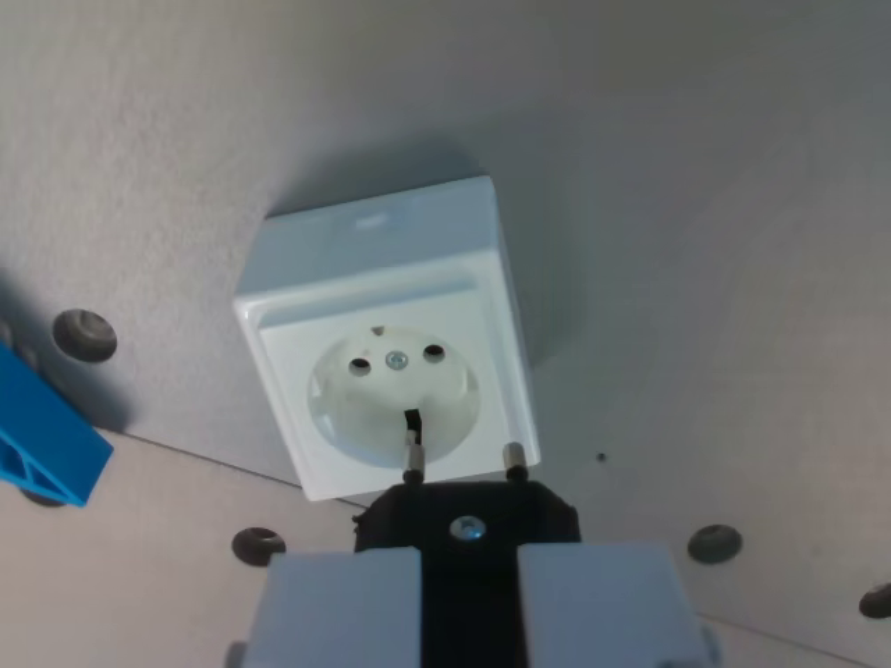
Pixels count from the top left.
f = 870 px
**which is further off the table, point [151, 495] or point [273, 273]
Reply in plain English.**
Point [273, 273] is higher.

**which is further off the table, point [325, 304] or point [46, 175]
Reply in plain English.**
It's point [325, 304].

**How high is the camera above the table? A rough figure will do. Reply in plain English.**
The camera is at 0.21 meters.

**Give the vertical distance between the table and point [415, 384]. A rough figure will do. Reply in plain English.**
Its height is 0.03 meters.

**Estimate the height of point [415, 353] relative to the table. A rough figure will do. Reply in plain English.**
It's 0.03 meters up.

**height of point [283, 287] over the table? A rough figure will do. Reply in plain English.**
Its height is 0.04 meters.

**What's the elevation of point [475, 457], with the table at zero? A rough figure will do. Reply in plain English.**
Its height is 0.05 meters.

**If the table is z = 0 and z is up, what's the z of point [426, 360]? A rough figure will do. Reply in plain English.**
It's 0.03 meters up.

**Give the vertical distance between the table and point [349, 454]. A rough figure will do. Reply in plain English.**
It's 0.05 meters up.

